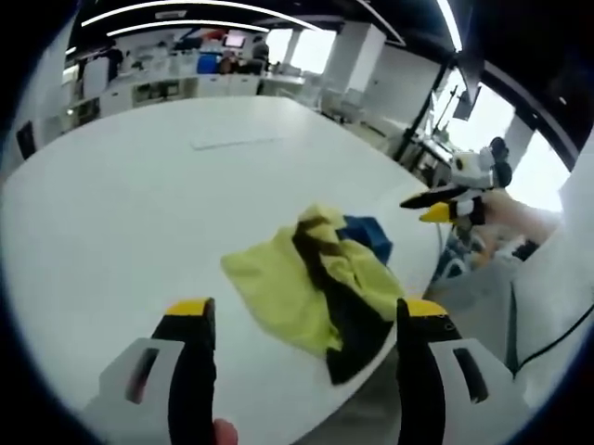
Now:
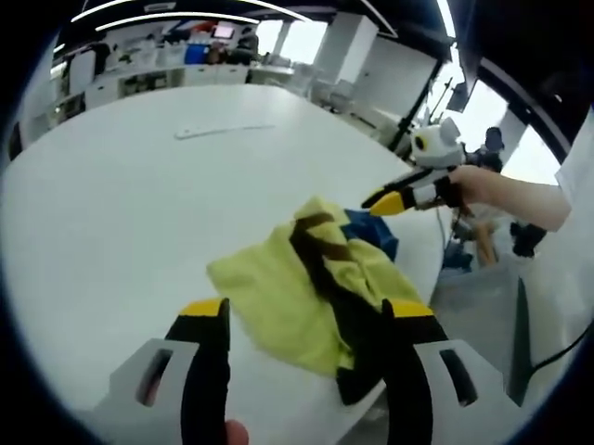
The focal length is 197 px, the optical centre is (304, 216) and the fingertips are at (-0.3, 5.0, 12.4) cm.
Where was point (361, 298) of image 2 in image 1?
[350, 288]
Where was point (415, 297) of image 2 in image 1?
[398, 289]
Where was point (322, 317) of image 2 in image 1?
[316, 303]
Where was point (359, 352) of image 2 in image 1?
[346, 335]
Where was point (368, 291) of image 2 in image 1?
[355, 283]
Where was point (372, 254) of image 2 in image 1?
[360, 251]
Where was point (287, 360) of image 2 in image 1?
[284, 339]
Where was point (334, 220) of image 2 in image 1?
[330, 223]
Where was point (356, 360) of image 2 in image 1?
[344, 342]
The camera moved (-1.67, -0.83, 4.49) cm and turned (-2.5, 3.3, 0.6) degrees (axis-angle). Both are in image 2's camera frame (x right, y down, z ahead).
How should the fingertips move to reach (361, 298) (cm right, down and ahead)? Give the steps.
Match in image 1: (350, 288)
Lens distortion: too large to triangulate
Estimated depth ≈ 19.4 cm
Right of the camera ≈ 6.1 cm
Down from the camera ≈ 8.8 cm
From the fingertips = (right, down, depth) - fingertips = (6.1, 8.8, 19.4) - (-0.3, 5.0, 12.4) = (6.4, 3.8, 7.0) cm
Would the fingertips close on that exact spot? no
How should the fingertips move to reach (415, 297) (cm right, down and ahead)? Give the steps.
Match in image 1: (398, 289)
Lens distortion: too large to triangulate
Estimated depth ≈ 18.9 cm
Right of the camera ≈ 12.8 cm
Down from the camera ≈ 9.3 cm
From the fingertips = (right, down, depth) - fingertips = (12.8, 9.3, 18.9) - (-0.3, 5.0, 12.4) = (13.1, 4.3, 6.5) cm
Would the fingertips close on that exact spot? no
